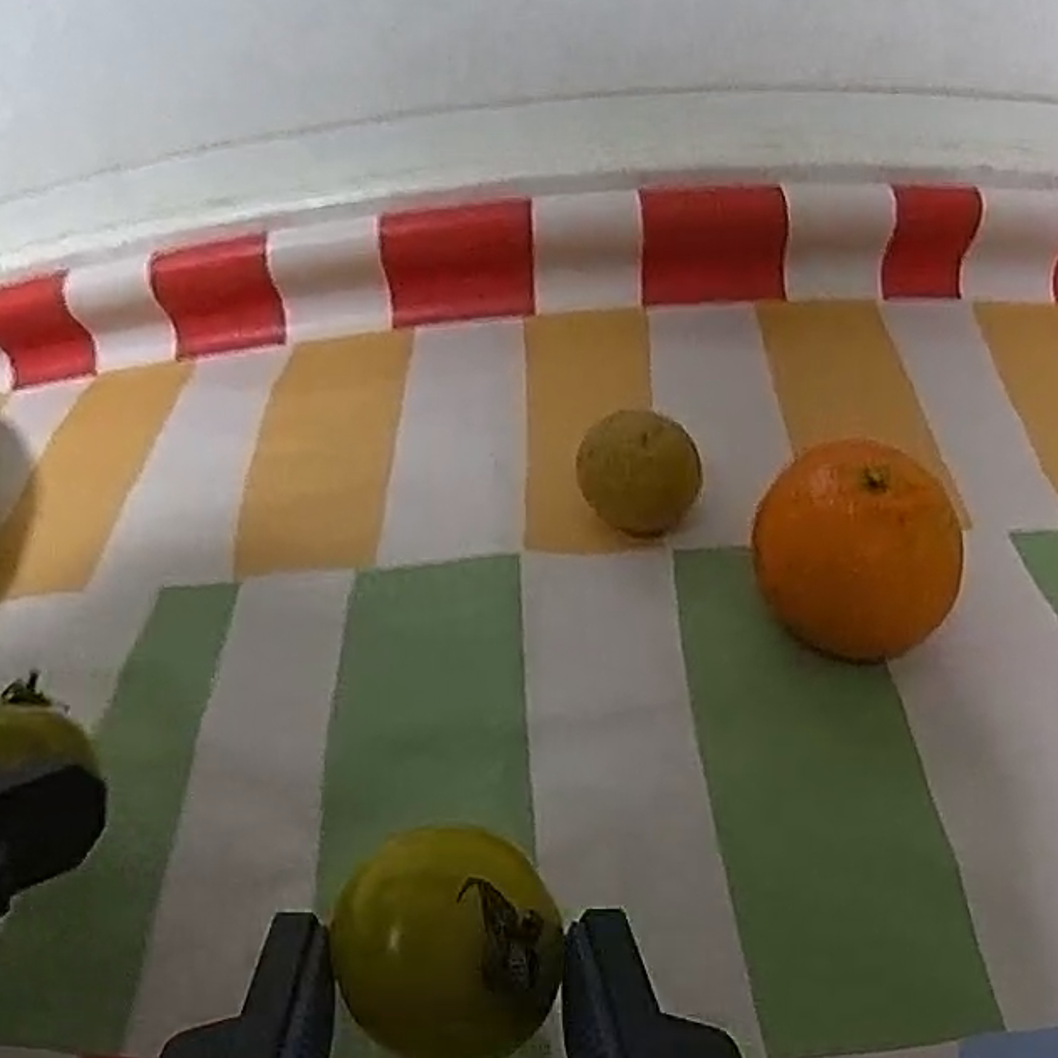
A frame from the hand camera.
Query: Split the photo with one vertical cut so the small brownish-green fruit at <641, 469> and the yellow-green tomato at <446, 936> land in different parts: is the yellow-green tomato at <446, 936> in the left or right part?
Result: left
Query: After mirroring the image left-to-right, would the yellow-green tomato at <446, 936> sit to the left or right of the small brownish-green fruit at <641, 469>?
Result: right
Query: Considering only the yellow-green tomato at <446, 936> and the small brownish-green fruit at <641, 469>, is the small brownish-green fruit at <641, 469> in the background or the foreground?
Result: the background
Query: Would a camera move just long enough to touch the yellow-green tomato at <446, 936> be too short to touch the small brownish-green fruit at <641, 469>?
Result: yes
